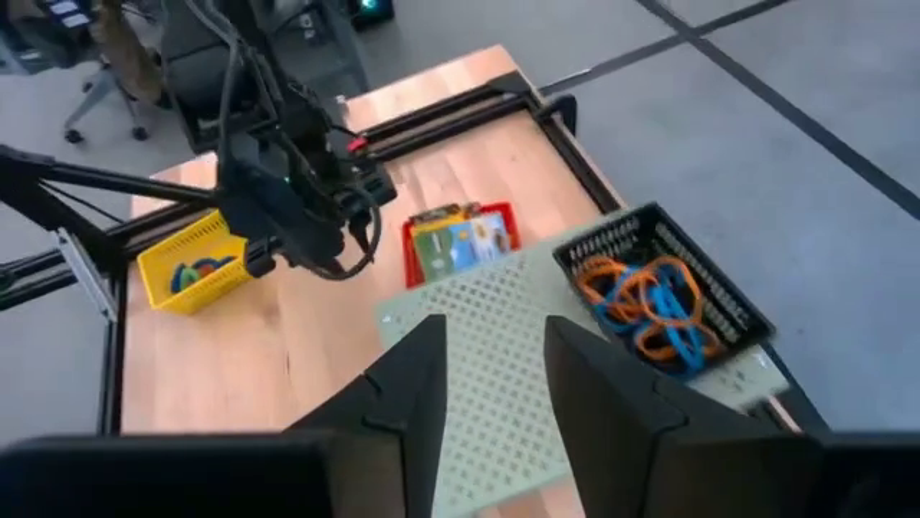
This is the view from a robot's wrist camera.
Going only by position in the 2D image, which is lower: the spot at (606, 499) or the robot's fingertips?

The spot at (606, 499) is lower in the 2D image.

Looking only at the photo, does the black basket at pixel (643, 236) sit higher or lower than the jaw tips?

The black basket at pixel (643, 236) is higher in the photo.

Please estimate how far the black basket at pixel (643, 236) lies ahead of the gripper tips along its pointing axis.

I'd say 13.0 in.

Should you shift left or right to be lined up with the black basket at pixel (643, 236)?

Confirmed: right.

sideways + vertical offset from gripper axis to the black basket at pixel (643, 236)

The gripper should go 6.6 in to the right and 3.3 in down.

